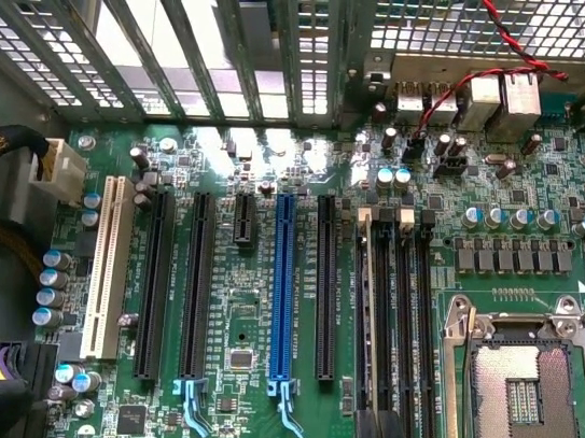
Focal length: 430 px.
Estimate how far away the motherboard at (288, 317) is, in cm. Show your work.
Real span ~ 26.1 cm
Endpoints: (38, 322), (581, 312)
Apparent span = sqrt((581 - 38)**2 + (322 - 312)**2) = 543 px
Distance from the camera = focal length * real span / apparent span = 430 * 26.1 / 543 = 20.7 cm
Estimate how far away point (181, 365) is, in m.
0.193
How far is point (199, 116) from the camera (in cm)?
22.2
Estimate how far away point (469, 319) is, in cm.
20.9
